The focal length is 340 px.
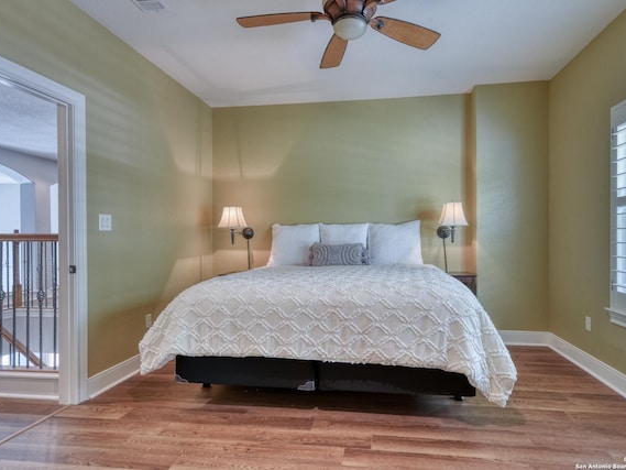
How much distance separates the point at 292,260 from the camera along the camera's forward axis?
3.57 metres

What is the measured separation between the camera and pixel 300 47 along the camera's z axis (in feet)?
9.05

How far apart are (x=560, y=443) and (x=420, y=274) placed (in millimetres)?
1171

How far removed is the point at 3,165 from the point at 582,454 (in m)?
7.44

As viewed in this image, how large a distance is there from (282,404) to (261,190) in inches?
97.7

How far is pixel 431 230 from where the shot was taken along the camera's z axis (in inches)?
146

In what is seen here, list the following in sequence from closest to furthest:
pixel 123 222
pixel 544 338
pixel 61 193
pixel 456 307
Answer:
pixel 456 307
pixel 61 193
pixel 123 222
pixel 544 338

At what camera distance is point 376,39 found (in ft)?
8.59

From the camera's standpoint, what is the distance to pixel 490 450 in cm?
170

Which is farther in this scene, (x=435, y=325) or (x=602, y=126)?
(x=602, y=126)

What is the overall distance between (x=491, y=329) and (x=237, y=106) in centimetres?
354

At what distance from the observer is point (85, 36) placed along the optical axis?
91.9 inches

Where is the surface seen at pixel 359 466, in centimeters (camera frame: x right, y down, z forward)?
(22, 108, 159)

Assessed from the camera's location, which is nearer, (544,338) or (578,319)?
(578,319)

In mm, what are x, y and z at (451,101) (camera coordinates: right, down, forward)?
(1500, -1438, 3663)

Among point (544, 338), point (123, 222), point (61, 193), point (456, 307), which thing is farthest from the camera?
point (544, 338)

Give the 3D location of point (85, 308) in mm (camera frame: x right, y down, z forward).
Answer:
(-1528, 495, 2314)

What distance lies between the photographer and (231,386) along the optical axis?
2513 millimetres

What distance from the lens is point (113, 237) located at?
257 cm

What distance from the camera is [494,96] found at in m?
3.42

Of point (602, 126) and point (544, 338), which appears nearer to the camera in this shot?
point (602, 126)

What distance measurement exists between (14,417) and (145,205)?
1.64 meters

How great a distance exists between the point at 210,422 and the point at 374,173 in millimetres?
2851
